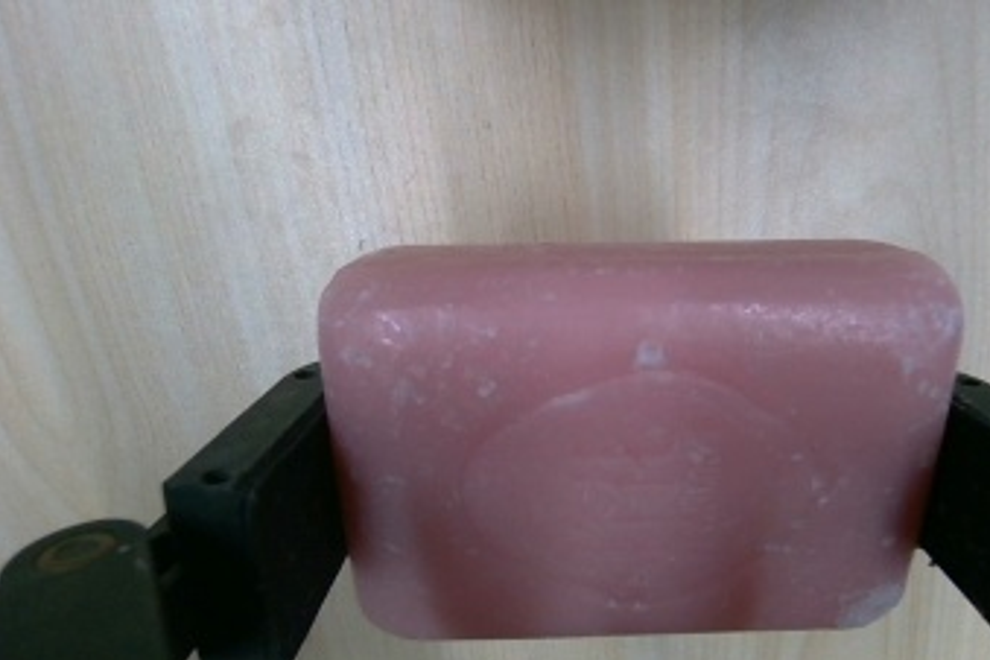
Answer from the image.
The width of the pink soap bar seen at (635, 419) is 5.1 centimeters.
